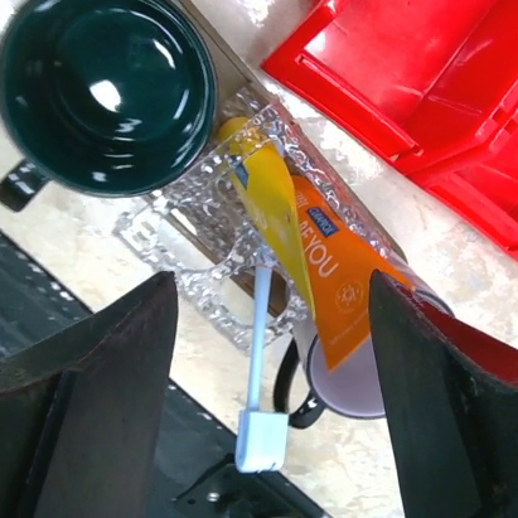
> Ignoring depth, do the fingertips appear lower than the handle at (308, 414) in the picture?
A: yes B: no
B
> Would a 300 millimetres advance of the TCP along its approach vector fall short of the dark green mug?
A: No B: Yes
A
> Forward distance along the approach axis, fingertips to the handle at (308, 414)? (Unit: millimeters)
20 millimetres.
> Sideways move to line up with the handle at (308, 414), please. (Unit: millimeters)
Right: 20 millimetres.
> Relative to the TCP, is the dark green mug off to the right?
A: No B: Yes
A
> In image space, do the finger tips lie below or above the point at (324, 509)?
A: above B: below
A
